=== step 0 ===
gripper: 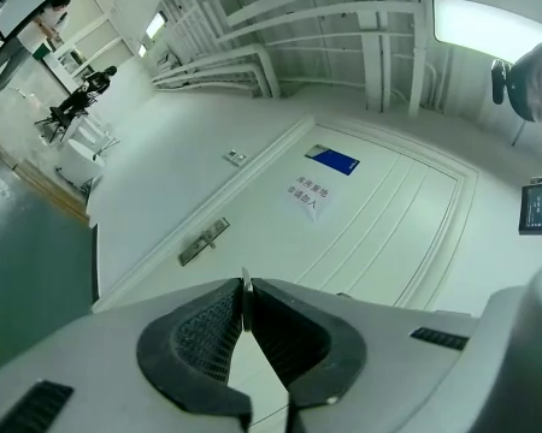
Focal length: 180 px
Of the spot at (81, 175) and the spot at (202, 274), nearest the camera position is the spot at (202, 274).
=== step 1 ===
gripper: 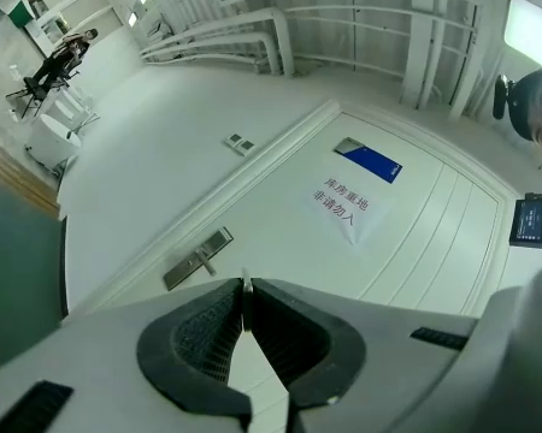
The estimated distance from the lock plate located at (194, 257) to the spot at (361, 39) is 1.63 m.
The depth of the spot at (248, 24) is 0.98 m.
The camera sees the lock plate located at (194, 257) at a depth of 0.67 m.
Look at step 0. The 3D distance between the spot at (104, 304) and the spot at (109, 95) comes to 5.02 m.
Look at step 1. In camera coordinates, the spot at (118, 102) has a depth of 2.16 m.
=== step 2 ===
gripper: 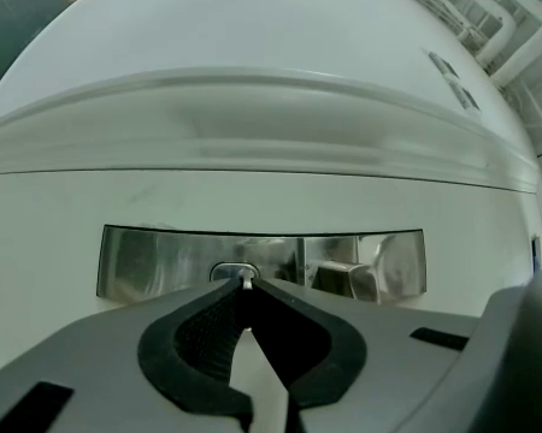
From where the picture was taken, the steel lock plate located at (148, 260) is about 0.13 m away.
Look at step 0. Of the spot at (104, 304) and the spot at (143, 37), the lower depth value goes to the spot at (104, 304).
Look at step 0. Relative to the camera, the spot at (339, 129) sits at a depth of 1.05 m.
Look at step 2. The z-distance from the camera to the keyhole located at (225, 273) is 0.14 m.
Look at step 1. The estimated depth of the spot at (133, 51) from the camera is 2.61 m.
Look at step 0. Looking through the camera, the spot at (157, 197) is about 1.25 m away.
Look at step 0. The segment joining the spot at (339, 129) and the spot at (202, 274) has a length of 1.14 m.
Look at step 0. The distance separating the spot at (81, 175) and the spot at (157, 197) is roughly 1.90 m.
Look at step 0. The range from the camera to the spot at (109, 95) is 2.81 m.
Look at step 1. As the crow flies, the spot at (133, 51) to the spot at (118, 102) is 2.30 m.
